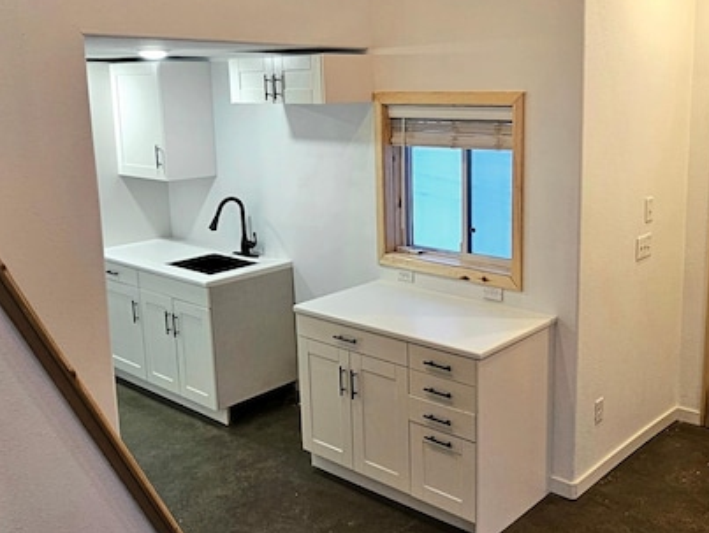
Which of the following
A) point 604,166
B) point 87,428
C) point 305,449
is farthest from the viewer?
point 305,449

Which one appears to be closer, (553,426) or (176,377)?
(553,426)

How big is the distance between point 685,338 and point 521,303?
1.26 metres

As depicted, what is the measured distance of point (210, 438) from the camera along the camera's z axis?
14.7 feet

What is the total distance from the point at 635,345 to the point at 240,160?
2708 millimetres

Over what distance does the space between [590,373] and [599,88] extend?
1329 millimetres

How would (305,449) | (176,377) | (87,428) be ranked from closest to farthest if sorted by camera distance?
1. (87,428)
2. (305,449)
3. (176,377)

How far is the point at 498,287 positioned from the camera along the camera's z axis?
3681mm

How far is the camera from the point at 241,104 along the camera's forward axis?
190 inches

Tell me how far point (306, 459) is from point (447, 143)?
5.96 feet

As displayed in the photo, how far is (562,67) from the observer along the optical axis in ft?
10.6

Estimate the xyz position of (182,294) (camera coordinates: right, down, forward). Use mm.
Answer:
(-988, 158, 4594)

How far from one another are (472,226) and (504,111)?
0.65 m

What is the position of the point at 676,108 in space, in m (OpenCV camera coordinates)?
(1.69, -0.83, 3.85)

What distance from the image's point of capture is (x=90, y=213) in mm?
2867

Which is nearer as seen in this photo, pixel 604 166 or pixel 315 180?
pixel 604 166

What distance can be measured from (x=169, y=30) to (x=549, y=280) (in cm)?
196

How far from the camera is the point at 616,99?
11.1 ft

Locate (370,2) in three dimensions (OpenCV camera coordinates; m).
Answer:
(0.08, -1.37, 3.92)

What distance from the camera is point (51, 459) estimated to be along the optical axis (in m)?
2.49

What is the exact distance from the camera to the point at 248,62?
13.8 feet

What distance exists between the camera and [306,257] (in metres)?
4.72

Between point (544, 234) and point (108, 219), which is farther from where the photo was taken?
point (108, 219)
